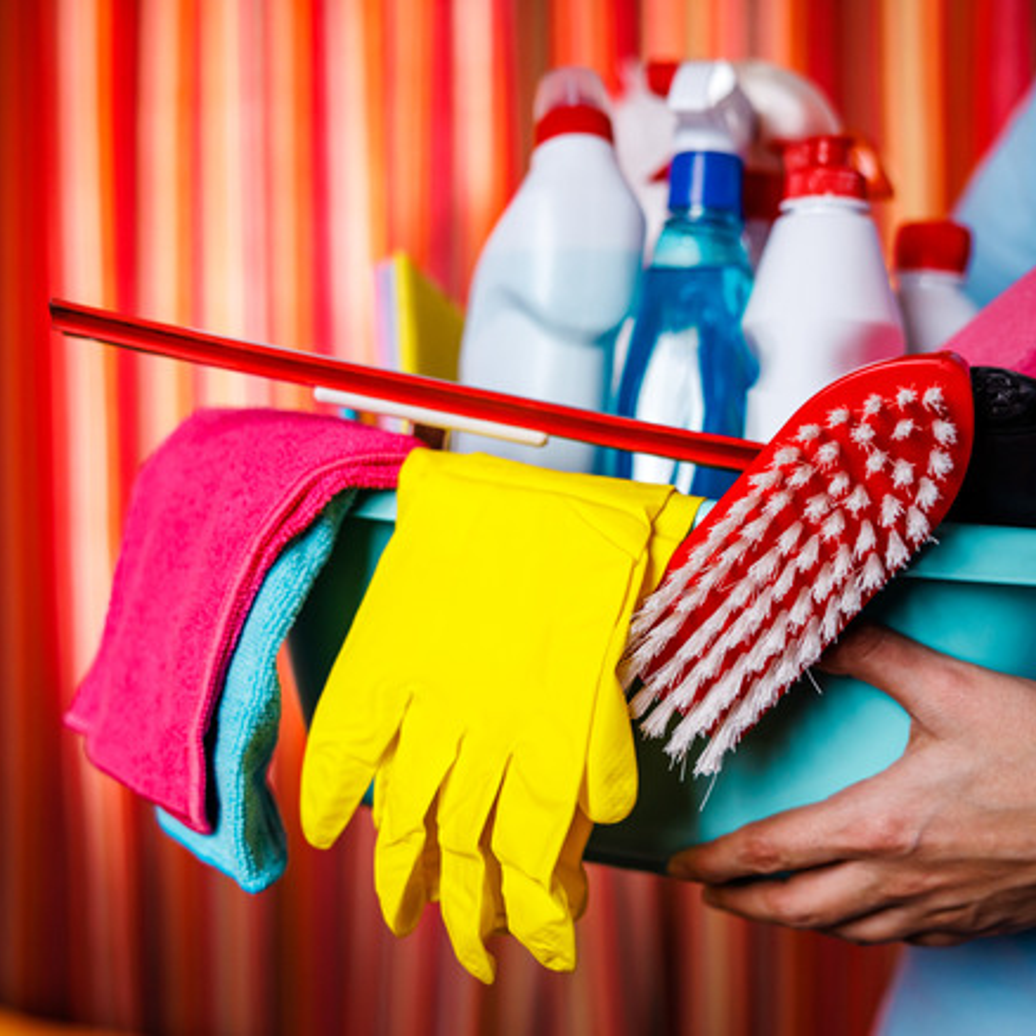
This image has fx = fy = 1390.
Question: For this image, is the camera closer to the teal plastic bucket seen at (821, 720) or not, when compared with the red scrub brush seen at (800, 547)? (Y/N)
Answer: N

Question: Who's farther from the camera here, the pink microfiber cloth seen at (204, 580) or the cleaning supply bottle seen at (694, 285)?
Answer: cleaning supply bottle

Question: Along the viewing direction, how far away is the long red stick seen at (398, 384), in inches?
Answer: 22.3

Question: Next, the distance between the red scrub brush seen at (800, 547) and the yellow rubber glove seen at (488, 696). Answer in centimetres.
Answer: 13.1

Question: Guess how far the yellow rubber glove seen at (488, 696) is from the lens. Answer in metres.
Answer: 0.535

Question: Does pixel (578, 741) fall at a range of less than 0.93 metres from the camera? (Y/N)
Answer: Y

